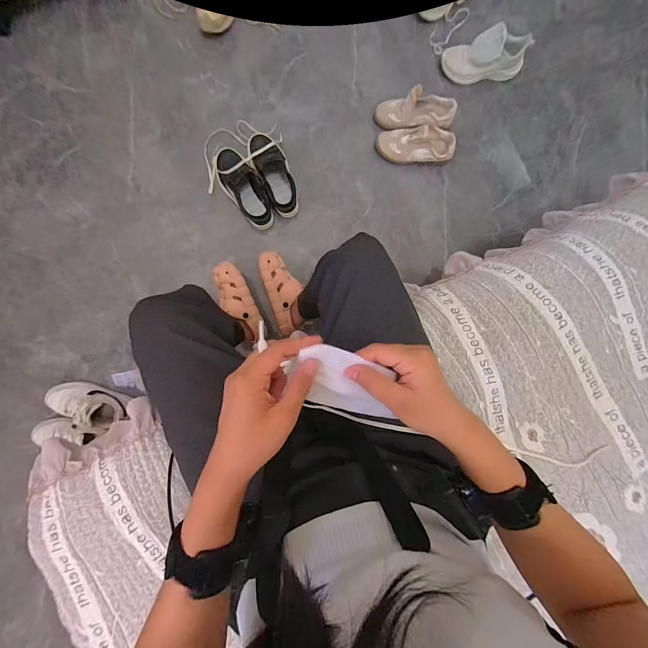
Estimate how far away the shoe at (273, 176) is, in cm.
89.4
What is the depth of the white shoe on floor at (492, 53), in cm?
87.2
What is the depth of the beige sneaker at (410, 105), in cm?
88.4
